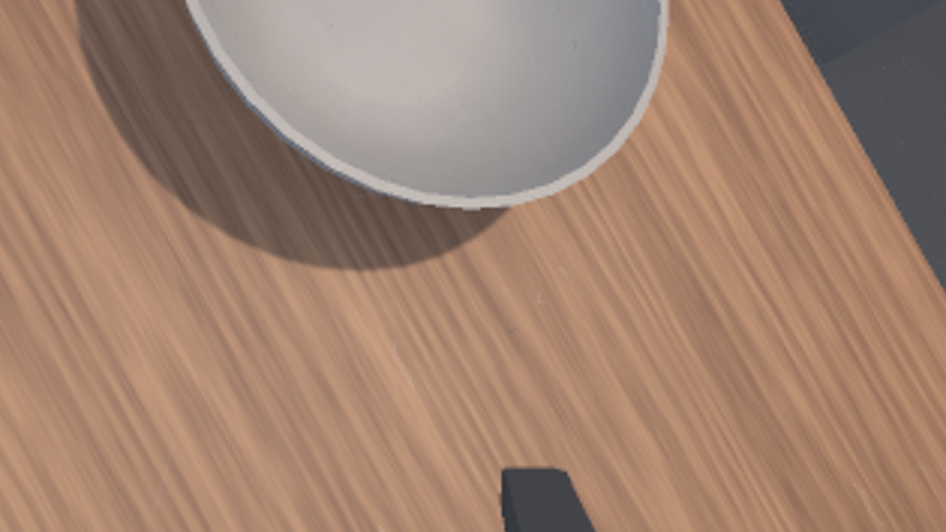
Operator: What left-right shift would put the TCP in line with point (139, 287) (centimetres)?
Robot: Roughly 4.6 centimeters to the left.
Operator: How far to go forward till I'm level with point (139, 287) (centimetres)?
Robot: About 17.3 centimeters, forward only.
